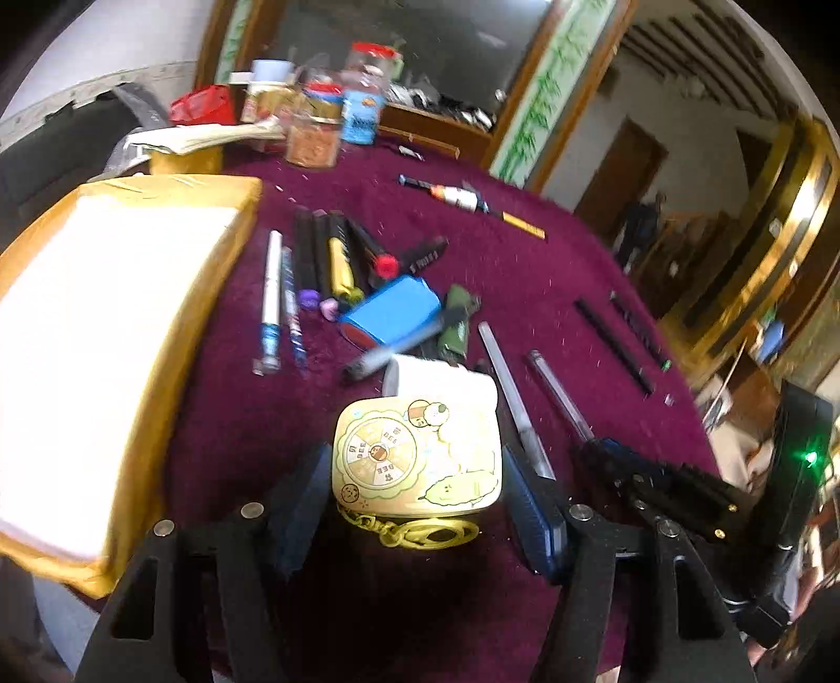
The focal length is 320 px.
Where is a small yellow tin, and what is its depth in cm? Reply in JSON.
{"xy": [420, 457], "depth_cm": 9.9}
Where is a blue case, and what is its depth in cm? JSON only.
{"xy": [393, 310], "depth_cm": 19.9}
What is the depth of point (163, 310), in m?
0.158
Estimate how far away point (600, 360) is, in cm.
30.3
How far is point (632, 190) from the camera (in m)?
3.397
